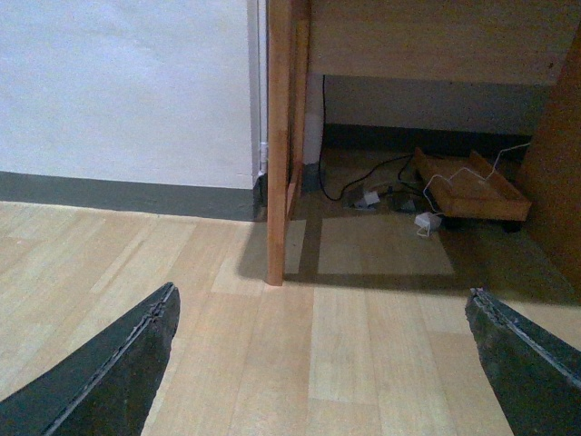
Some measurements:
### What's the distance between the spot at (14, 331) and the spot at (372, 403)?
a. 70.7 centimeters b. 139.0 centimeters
a

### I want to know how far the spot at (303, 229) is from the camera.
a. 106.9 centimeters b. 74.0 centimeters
a

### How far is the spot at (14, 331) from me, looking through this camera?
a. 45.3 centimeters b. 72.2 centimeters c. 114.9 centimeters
b

